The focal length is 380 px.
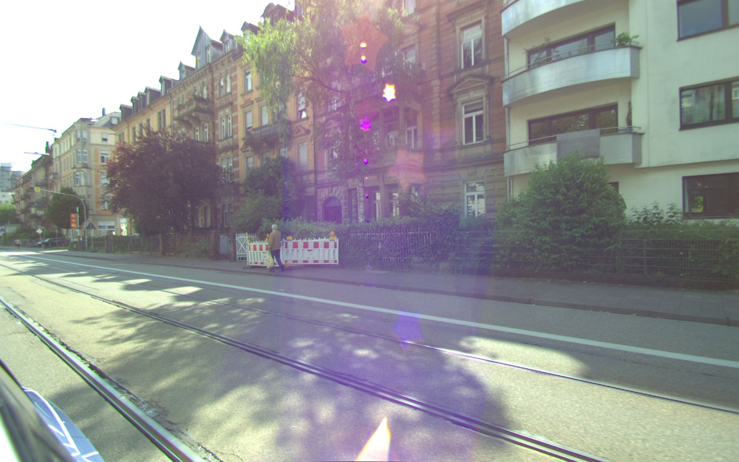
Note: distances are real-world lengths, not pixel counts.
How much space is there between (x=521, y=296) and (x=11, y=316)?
10.1 m

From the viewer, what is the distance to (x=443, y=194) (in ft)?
61.5

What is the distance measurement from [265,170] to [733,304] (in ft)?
76.7

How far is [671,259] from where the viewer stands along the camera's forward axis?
8.65 metres

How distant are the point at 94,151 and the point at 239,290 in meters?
70.5

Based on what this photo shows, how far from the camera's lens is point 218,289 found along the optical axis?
10.4 meters

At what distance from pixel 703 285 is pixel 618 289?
1.63 metres

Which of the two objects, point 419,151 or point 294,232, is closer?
point 294,232

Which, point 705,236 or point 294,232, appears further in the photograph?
point 294,232

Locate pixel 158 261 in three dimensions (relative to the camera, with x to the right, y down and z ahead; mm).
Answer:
(-11841, 1818, 22175)

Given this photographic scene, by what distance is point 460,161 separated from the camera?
59.6 ft

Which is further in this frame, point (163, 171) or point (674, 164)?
point (163, 171)

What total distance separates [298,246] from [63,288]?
7.44 metres

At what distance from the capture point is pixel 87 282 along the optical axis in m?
13.2

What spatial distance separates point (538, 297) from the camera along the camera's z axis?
25.6 feet

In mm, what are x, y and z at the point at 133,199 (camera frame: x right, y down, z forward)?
(-15401, -1955, 25698)

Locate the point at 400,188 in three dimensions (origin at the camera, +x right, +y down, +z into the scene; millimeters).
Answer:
(1952, -2104, 20302)

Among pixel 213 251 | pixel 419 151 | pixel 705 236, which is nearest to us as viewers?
pixel 705 236

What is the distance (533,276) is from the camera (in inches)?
410

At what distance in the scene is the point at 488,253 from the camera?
11.6m

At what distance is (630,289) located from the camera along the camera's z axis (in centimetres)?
846

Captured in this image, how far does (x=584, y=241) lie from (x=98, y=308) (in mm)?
11154

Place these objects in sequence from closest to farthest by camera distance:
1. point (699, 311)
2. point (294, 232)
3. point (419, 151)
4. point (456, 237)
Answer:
1. point (699, 311)
2. point (456, 237)
3. point (294, 232)
4. point (419, 151)
